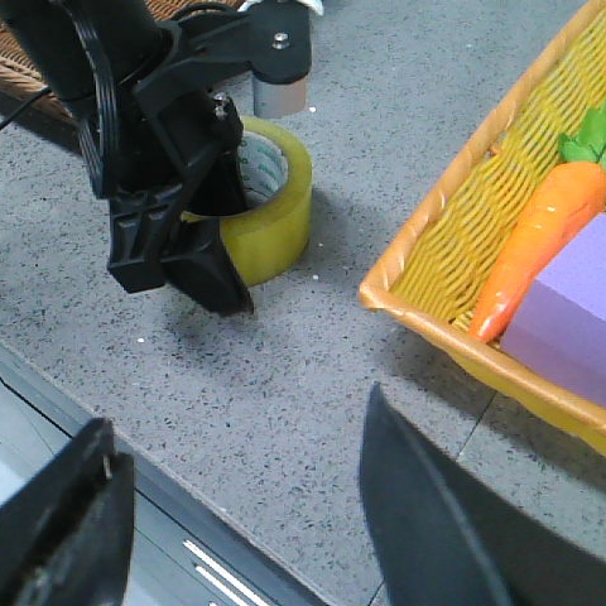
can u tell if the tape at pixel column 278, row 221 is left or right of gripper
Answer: right
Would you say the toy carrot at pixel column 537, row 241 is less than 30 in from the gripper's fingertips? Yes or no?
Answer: Yes
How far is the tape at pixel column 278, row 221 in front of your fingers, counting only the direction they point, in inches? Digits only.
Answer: 9.6
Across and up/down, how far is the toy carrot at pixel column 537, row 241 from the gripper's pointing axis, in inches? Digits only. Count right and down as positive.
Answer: (6.4, 1.0)
